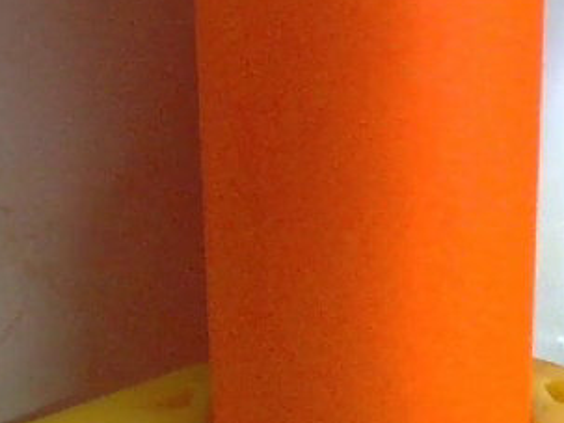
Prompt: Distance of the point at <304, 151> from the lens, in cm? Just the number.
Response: 5.6

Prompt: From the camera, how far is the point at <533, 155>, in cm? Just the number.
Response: 6.1

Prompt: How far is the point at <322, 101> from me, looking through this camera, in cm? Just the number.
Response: 5.4

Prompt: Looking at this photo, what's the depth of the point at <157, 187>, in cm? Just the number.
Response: 10.5

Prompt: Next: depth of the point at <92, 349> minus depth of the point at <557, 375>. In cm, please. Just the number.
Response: 2.1

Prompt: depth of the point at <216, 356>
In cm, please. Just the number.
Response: 6.5

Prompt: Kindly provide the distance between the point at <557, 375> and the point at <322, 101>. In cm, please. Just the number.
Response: 4.8

